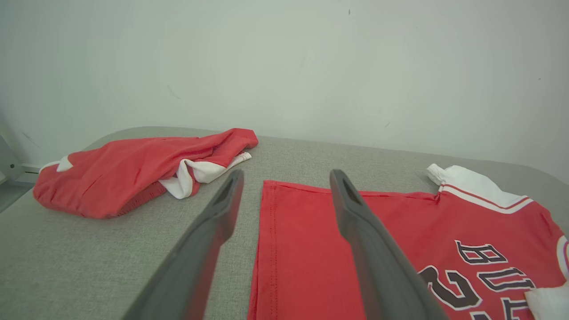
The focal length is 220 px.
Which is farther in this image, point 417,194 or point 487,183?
point 487,183

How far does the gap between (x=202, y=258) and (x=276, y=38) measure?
51.0cm

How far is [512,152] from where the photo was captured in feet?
2.14

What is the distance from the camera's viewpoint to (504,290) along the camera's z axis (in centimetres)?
20.3

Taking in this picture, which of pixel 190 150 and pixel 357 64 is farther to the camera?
pixel 357 64

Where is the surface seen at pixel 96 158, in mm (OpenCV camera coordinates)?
(-212, 5, 238)

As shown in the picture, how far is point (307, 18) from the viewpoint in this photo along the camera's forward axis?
0.46m

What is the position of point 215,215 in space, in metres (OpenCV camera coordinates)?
(-0.024, 0.021, 0.075)

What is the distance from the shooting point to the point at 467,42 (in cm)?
49.1

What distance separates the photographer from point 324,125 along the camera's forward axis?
59.3 cm

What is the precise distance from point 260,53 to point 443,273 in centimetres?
50.2

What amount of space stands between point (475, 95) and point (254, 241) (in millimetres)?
683

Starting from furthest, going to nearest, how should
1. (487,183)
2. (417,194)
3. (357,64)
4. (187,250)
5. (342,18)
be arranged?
(357,64) → (342,18) → (487,183) → (417,194) → (187,250)

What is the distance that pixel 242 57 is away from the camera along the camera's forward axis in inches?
19.68

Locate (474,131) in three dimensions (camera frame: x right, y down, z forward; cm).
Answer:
(55.6, -6.6, 61.4)

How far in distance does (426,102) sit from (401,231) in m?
0.46

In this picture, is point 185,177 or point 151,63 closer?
point 185,177

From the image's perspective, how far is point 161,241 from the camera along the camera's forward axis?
213 millimetres

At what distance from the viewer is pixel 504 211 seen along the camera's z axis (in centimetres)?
30.0

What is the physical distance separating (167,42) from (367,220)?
1.874 feet

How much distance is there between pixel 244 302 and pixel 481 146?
800 mm

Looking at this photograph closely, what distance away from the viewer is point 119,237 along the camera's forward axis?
212 mm

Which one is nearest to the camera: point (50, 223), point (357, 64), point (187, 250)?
point (187, 250)
